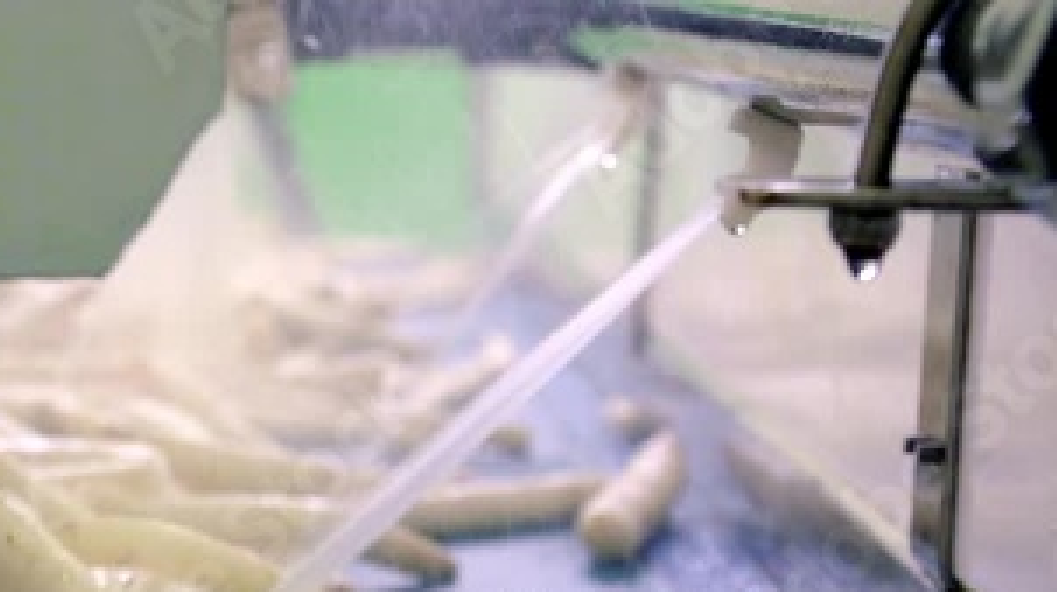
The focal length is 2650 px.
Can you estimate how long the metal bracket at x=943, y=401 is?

about 162 mm

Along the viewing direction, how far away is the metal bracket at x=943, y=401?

about 1152 mm

